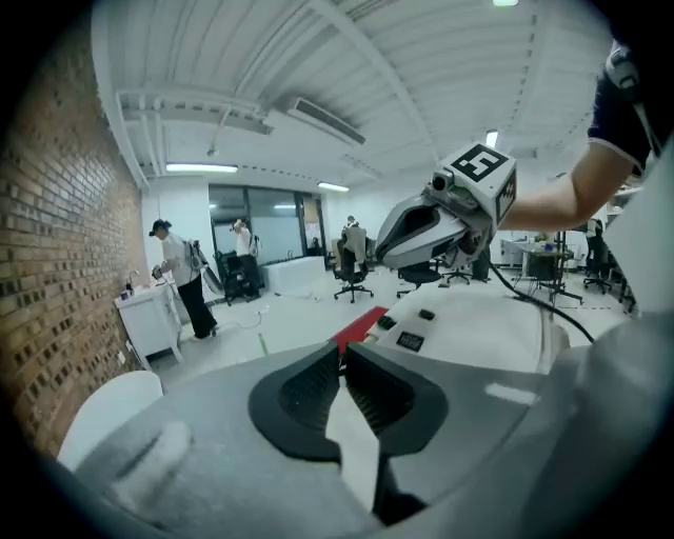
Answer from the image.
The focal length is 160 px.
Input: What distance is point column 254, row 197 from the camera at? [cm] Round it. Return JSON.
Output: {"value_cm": 353}
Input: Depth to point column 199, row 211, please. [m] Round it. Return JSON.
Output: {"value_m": 2.44}
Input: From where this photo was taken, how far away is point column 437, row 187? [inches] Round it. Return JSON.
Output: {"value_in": 7}
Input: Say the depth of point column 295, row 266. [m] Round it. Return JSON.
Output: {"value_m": 3.52}
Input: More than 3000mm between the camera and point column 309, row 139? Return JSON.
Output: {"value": false}
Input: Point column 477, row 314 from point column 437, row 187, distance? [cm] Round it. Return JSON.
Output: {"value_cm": 24}
